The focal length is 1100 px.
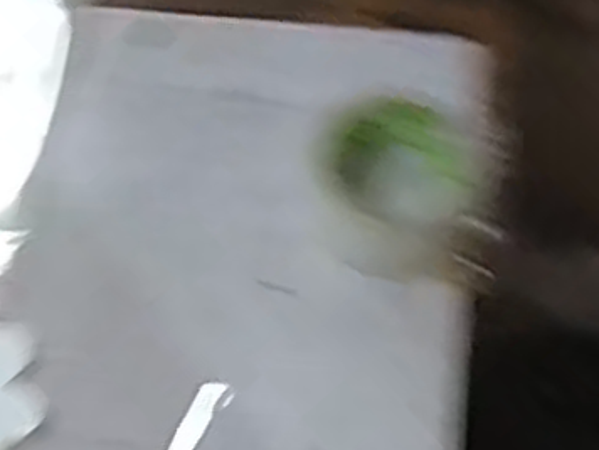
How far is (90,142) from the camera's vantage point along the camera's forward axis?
0.66 meters

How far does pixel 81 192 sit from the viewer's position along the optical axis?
64.4 centimetres

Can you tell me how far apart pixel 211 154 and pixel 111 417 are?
168mm

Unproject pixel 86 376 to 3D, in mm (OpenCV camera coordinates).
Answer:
(-115, 82, 590)

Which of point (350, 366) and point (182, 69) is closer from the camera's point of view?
point (350, 366)

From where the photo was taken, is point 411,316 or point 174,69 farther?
point 174,69

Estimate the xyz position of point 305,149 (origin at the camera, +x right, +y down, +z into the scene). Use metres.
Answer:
(0.003, -0.045, 0.653)

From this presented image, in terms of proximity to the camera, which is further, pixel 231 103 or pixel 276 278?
pixel 231 103

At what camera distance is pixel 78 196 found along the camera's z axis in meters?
0.64

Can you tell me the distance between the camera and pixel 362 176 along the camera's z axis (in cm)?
63.0

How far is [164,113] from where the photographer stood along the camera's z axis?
0.68 metres

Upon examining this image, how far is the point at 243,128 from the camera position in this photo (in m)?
0.66

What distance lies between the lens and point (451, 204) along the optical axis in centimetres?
62.0

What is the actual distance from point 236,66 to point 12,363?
0.23m

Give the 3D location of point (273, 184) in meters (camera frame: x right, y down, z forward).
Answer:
(-0.015, -0.023, 0.639)

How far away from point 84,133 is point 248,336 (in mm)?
169

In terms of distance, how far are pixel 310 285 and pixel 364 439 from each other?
8.9 cm

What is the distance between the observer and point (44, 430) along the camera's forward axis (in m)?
0.58

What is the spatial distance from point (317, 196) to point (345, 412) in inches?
4.97

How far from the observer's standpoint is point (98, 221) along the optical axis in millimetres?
633

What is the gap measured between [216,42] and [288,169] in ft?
0.39
